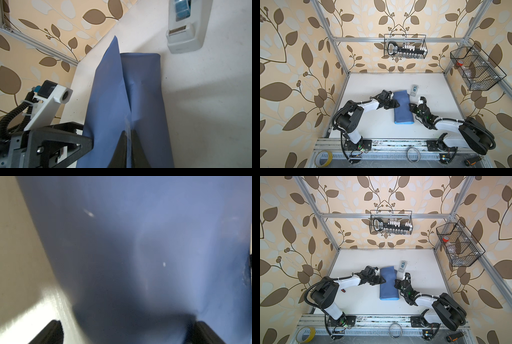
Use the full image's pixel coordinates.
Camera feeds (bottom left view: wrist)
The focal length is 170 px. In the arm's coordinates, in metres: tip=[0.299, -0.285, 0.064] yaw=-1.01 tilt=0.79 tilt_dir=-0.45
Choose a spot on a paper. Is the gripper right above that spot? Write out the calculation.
Paper: pixel (147, 190)
Spot straight below the gripper: (87, 300)
Error right in the image ~ -0.021 m (as if seen from straight overhead; perspective puts the point's pixel right of the landing spot)
Error up in the image ~ 0.066 m
Image right, in the arm's axes = (cos(yaw), sin(yaw)) = (cos(-1.01), sin(-1.01)) = (0.532, -0.847)
Image up, in the arm's axes = (-sin(yaw), cos(yaw)) = (0.847, 0.532)
Move = error right * image right + error up * image up = -0.021 * (0.532, -0.847) + 0.066 * (0.847, 0.532) = (0.045, 0.053) m
Target = tip + move = (0.299, -0.285) + (0.045, 0.053) = (0.344, -0.232) m
Length of the move = sqrt(0.045**2 + 0.053**2) = 0.070 m
Lined up (within 0.02 m)? 0.070 >= 0.02, so no
